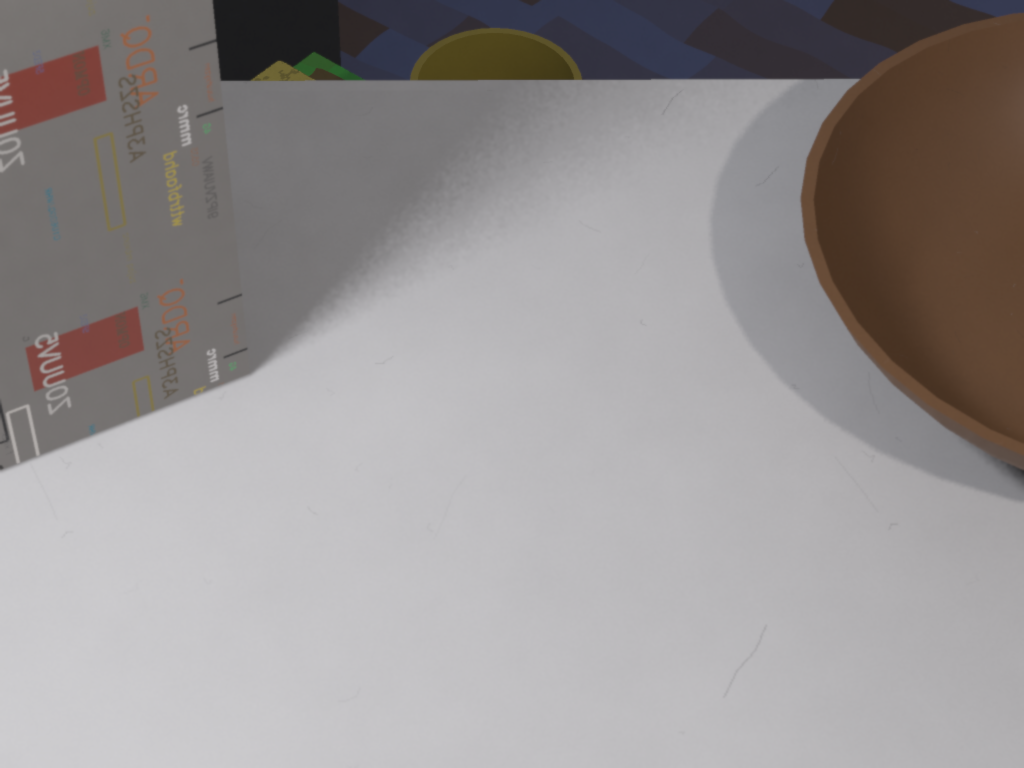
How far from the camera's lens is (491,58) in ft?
2.971

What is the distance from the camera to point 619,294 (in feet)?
1.776

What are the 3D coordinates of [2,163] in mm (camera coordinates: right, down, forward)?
(-100, -43, 441)

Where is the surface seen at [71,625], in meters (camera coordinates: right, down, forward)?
(-0.092, 0.051, 0.474)

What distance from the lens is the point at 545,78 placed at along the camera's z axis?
2.961 feet

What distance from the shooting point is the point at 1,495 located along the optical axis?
497 mm

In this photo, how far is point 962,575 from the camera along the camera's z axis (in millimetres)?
487

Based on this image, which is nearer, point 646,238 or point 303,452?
point 303,452

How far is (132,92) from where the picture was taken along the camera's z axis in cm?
44.6

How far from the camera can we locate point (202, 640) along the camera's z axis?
47.2 cm

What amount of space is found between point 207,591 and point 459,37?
455mm

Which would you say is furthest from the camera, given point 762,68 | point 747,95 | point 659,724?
point 762,68

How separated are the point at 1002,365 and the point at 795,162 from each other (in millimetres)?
84

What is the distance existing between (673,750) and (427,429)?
99mm

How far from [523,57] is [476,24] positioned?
1.411 meters

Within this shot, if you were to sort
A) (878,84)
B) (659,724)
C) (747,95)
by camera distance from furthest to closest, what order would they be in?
(747,95)
(878,84)
(659,724)

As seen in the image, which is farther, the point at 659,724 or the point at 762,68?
the point at 762,68

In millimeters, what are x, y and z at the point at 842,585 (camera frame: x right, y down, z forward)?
(71, 43, 485)

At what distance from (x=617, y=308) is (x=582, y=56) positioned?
175.3cm

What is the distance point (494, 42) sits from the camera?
0.900 m

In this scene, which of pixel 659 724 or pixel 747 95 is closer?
pixel 659 724

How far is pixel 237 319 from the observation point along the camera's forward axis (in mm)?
506

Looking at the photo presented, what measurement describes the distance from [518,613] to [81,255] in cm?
11.8
